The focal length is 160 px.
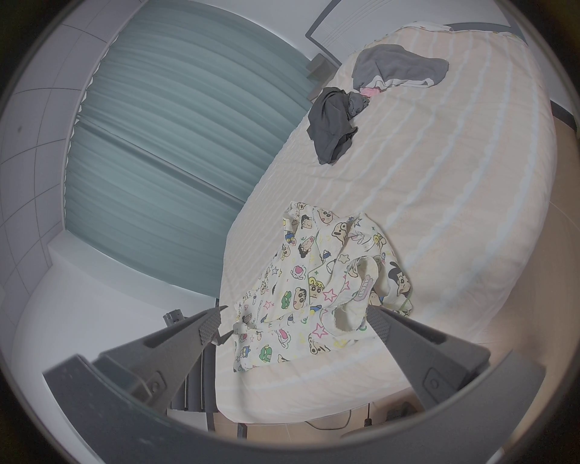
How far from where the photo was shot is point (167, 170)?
4.213 ft

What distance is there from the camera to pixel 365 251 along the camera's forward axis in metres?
0.27

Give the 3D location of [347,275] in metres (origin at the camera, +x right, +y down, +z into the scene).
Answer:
(0.101, 0.076, 0.257)

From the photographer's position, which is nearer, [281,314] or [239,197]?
[281,314]

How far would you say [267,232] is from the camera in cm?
69.1

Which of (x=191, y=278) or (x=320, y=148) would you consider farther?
(x=191, y=278)

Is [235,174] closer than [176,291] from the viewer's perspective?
Yes

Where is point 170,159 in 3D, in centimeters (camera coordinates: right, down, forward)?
(-118.8, -72.0, 124.4)

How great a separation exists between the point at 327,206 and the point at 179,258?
214.0 centimetres

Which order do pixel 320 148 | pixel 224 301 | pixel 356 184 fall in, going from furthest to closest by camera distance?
pixel 224 301, pixel 320 148, pixel 356 184

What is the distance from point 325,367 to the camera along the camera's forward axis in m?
0.22

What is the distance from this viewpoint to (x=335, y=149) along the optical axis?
17.63 inches

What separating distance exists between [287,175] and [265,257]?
17.95 inches

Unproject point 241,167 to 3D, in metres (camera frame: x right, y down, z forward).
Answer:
(-0.489, -0.655, 1.492)

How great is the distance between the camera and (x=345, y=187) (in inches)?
15.08

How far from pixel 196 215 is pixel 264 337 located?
5.476 feet

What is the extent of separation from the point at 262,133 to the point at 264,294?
1.49 m

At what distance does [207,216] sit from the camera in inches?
65.45

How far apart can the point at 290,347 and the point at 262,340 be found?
0.12 meters

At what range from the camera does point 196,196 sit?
1511mm

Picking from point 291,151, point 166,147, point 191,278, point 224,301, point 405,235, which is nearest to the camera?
point 405,235

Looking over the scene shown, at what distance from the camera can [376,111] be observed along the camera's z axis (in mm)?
387

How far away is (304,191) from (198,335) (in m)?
0.54
